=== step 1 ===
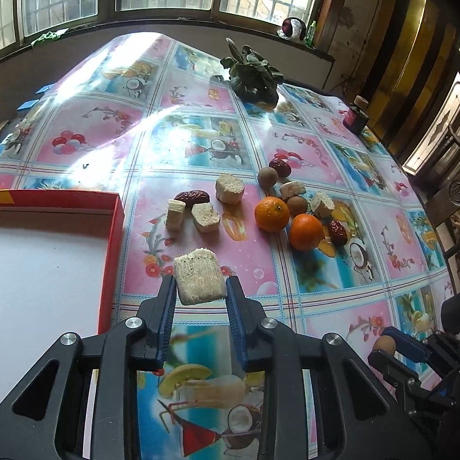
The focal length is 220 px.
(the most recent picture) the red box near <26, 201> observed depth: 16 centimeters
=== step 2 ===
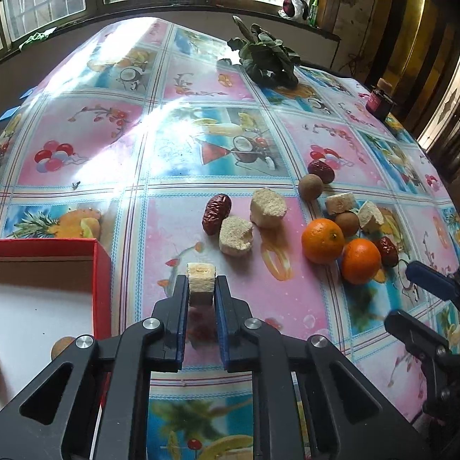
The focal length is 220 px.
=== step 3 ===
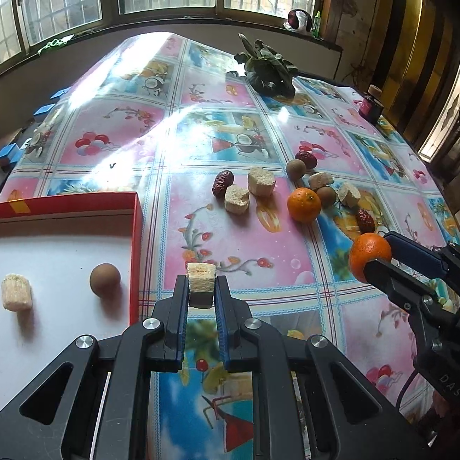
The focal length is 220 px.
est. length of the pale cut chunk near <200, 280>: 3 centimeters
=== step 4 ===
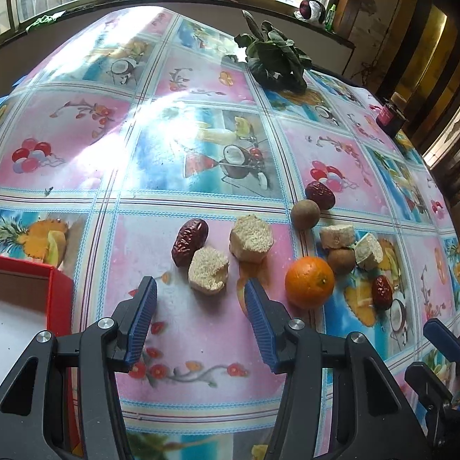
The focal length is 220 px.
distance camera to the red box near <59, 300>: 10 centimeters
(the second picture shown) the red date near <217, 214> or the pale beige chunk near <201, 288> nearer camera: the pale beige chunk
